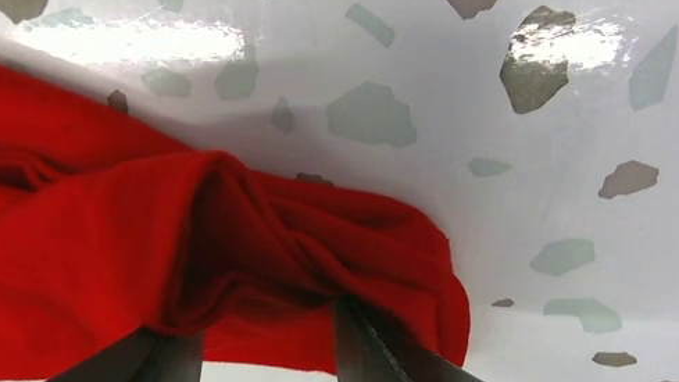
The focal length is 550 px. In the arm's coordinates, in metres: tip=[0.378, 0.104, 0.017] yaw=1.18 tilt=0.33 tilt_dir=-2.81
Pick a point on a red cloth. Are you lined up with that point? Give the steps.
Red cloth: at (9, 224)
Spot straight below the gripper: (266, 302)
Error right in the picture ≈ -0.065 m
Error up in the picture ≈ 0.023 m
Picture right, in the arm's axes = (cos(yaw), sin(yaw)) = (cos(1.18), sin(1.18)) = (0.381, 0.925)
Picture up, in the arm's axes = (-sin(yaw), cos(yaw)) = (-0.925, 0.381)
Move = error right × picture right + error up × picture up = -0.065 × (0.381, 0.925) + 0.023 × (-0.925, 0.381) = (-0.046, -0.051) m
Goal = tip + move = (0.378, 0.104) + (-0.046, -0.051) = (0.332, 0.053) m
Length of the move = √((-0.046)² + (-0.051)²) = 0.069 m
Lined up (within 0.02 m)? 0.069 ≥ 0.02, so no
